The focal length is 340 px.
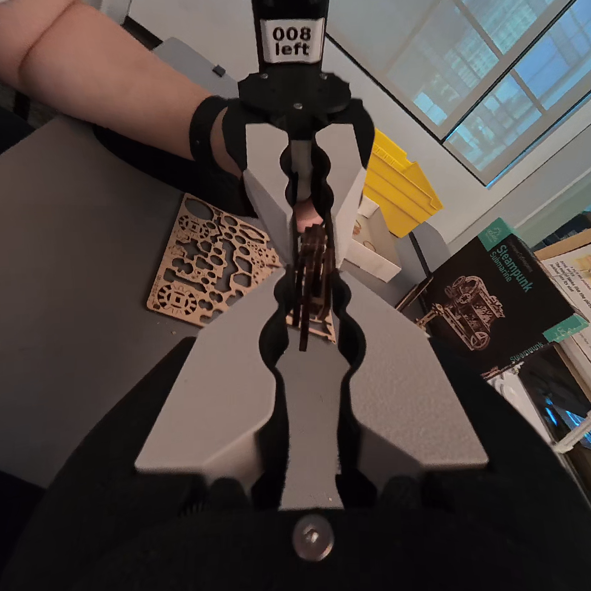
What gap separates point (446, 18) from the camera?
94.87 inches

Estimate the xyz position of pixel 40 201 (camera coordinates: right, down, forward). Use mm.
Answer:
(-185, -69, 269)

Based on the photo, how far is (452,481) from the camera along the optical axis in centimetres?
5.9

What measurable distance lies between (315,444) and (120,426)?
224 mm

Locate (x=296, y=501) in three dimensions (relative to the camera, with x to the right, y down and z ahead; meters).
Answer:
(0.003, 0.141, 0.232)

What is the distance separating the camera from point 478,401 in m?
0.072

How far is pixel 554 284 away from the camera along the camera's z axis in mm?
384

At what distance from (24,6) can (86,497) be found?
384mm

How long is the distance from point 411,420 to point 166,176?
364mm

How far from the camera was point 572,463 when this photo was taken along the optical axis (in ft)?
7.302

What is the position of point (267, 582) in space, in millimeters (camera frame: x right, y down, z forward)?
(-3, 38, 46)

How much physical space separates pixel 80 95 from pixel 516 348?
52.2cm

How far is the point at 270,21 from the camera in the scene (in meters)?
0.208

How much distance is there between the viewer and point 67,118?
13.46 inches

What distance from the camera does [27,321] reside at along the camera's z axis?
212 mm

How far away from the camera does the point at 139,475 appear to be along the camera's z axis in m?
0.064

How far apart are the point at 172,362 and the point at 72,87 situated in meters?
0.341
